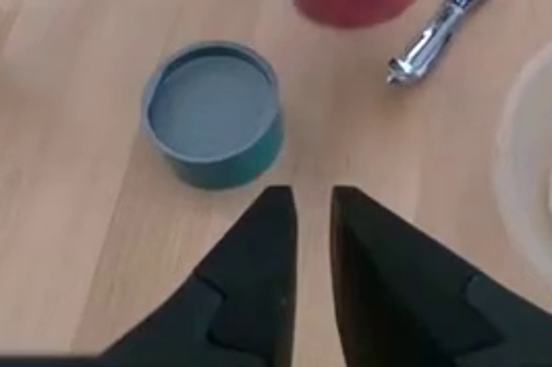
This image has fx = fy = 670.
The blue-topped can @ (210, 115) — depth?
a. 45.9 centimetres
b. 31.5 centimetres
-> b.
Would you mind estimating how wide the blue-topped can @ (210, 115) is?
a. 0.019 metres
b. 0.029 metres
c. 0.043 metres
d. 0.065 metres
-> d.
